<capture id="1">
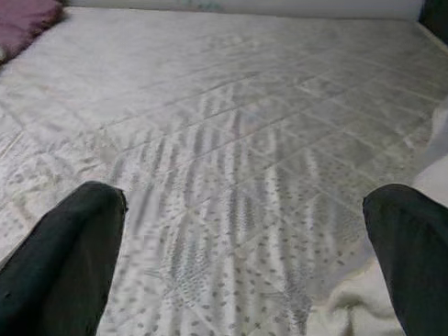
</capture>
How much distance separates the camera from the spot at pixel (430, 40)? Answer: 1.123 meters
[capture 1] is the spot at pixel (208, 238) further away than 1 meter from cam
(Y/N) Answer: N
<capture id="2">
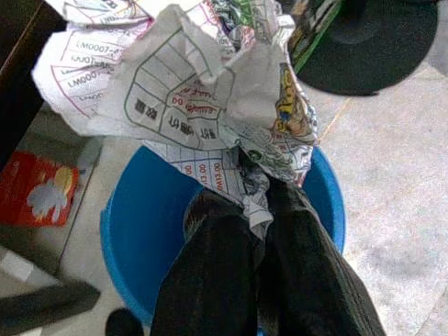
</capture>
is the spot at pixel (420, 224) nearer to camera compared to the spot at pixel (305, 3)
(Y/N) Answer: N
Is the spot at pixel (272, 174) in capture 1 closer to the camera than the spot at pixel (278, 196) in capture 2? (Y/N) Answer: N
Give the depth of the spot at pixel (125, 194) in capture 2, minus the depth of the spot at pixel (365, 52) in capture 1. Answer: -0.608 meters
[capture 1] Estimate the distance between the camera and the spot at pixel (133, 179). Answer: 0.606 meters
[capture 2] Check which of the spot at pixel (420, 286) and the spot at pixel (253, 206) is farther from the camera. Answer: The spot at pixel (420, 286)
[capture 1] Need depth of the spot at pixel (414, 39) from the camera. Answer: 1.128 meters
